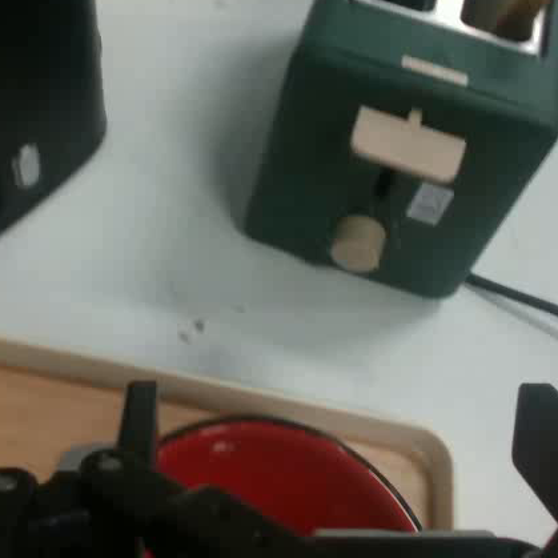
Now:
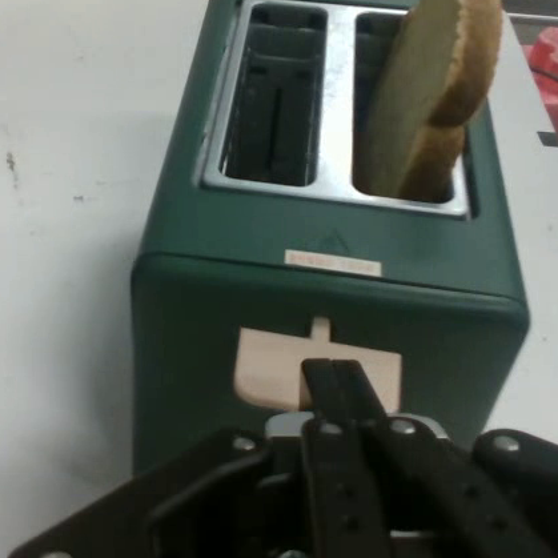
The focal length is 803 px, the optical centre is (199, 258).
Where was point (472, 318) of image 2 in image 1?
[522, 124]
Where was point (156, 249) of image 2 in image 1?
[312, 42]
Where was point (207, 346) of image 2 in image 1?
[331, 118]
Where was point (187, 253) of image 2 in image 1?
[334, 47]
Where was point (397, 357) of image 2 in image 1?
[463, 144]
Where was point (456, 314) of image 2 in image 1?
[511, 120]
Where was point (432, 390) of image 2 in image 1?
[481, 174]
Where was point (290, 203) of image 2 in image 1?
[413, 23]
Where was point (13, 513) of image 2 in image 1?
[156, 226]
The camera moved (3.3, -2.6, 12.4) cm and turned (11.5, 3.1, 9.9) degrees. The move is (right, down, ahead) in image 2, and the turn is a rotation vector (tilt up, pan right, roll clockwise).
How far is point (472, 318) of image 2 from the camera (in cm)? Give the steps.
Same point in image 1: (522, 124)
Lens distortion: small
Corrected for the turn = (522, 124) rotated by (-11.5, -3.1, -9.9) degrees = (454, 239)
Shift in y = 239 - 318 = -79 px
Pixels from centre = 239 - 258 = -19 px
Depth = (focal length * move down - pixels from centre * move ahead) / shift = (803 * (-2.6) - (-19) * 12.4) / (-79) = (-2087.8 - (-235.6)) / (-79) = -1852.2 / (-79) = 23.4 cm
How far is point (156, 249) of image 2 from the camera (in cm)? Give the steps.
Same point in image 1: (312, 42)
Lens distortion: small
Corrected for the turn = (312, 42) rotated by (-11.5, -3.1, -9.9) degrees = (241, 196)
Shift in x = 241 - 156 = 85 px
Pixels from centre = 241 - 199 = 42 px
Depth = (focal length * move right - pixels from centre * move ahead) / shift = (803 * 3.3 - 42 * 12.4) / 85 = (2649.9 - 520.8) / 85 = 2129.1 / 85 = 25.0 cm
